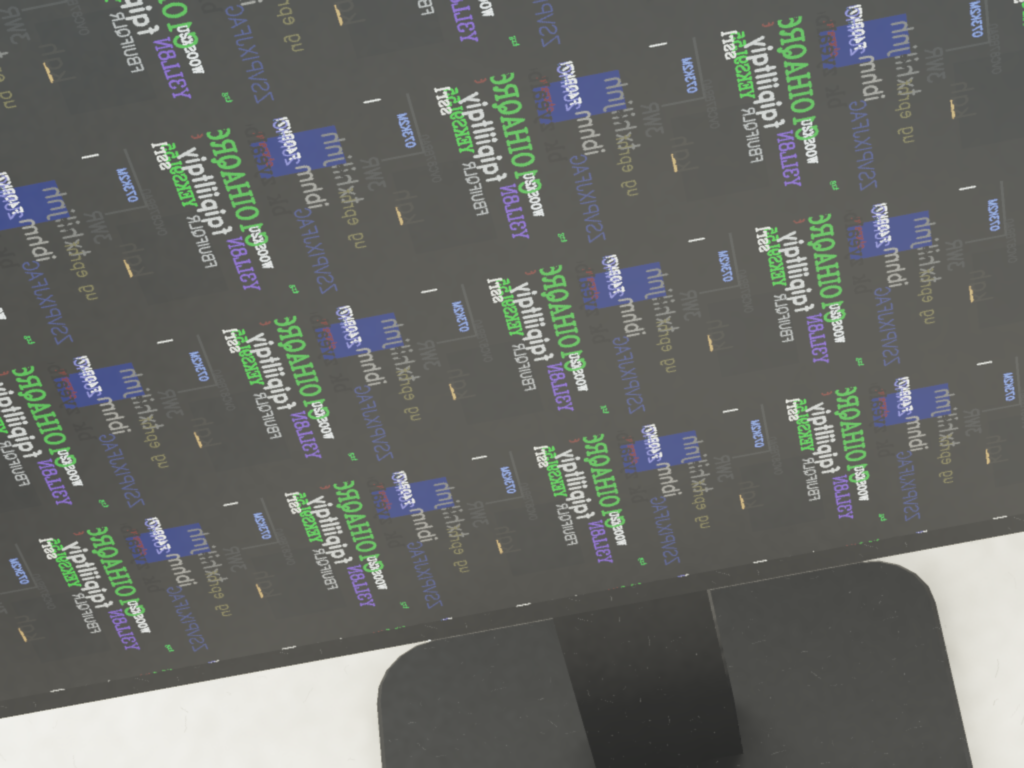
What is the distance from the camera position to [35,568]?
1036mm

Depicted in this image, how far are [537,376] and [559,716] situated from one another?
251mm

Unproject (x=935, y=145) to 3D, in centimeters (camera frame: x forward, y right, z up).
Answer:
(92.4, 12.5, 7.0)

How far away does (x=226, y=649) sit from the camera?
1079mm

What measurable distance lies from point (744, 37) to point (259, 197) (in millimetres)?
149

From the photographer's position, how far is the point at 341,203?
919mm

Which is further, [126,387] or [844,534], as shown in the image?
[844,534]

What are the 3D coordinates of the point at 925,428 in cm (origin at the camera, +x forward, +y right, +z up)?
(102.4, 13.5, -1.5)

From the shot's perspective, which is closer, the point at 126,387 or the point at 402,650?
the point at 126,387

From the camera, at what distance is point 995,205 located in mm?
946

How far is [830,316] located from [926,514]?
0.112m

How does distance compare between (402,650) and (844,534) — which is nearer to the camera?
(844,534)

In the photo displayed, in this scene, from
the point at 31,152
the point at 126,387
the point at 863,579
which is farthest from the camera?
the point at 863,579

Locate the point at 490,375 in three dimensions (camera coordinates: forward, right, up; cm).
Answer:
(98.4, -0.7, 0.3)

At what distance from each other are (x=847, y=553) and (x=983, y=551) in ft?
0.559

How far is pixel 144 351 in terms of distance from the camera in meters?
0.960

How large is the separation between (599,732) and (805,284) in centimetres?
25.5

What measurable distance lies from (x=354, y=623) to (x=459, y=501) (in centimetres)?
7.3

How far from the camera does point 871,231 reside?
95.0 cm

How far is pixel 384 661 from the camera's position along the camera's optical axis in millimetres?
1245

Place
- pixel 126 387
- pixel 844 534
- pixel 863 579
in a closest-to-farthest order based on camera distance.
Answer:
pixel 126 387 → pixel 844 534 → pixel 863 579

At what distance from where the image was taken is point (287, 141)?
0.898m

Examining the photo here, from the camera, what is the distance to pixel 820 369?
99.6 cm
